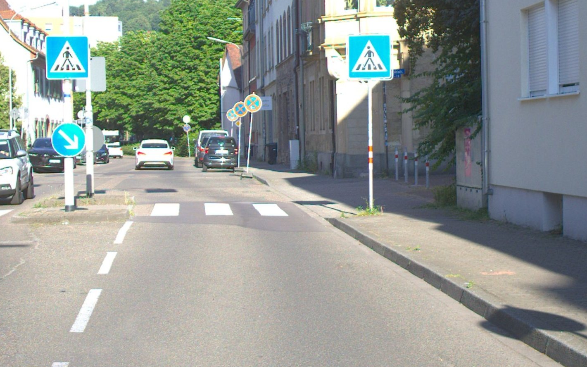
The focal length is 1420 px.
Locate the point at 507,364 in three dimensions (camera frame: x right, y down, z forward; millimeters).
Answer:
(1441, 1210, 9602)

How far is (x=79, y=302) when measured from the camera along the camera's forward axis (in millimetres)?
12791

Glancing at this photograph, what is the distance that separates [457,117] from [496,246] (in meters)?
7.68

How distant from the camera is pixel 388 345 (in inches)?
402

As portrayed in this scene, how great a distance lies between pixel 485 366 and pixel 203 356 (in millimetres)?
1897

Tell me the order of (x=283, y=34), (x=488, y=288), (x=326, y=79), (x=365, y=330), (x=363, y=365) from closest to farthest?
(x=363, y=365)
(x=365, y=330)
(x=488, y=288)
(x=326, y=79)
(x=283, y=34)

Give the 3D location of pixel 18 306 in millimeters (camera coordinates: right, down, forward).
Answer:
(-2444, 1085, 12567)

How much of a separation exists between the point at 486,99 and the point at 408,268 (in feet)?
31.3

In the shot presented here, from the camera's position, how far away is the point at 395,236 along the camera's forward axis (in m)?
19.8

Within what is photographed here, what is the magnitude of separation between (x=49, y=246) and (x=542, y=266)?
7201mm

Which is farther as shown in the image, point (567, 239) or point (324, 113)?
point (324, 113)

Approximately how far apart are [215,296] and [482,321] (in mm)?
2802

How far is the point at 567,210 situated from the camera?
63.4 feet

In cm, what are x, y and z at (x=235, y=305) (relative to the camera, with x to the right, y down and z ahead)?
(-51, 108, 1265)

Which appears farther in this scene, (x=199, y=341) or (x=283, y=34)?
(x=283, y=34)

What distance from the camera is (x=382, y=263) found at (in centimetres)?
1673

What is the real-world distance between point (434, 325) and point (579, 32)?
7936 mm

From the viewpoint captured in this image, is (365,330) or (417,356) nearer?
(417,356)

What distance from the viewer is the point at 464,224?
21.8 m

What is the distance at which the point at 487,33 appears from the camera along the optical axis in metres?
24.4

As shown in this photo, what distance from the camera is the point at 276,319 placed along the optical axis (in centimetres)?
1167

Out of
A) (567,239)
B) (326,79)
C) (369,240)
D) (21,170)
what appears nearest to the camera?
(567,239)

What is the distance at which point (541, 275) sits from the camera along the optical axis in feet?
46.7
